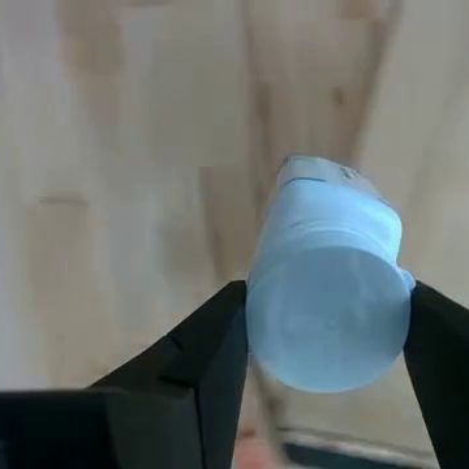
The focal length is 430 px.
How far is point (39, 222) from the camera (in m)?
0.334
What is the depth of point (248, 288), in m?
0.093
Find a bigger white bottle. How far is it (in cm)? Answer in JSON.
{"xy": [327, 308], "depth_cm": 9.2}
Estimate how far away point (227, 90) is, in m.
0.364
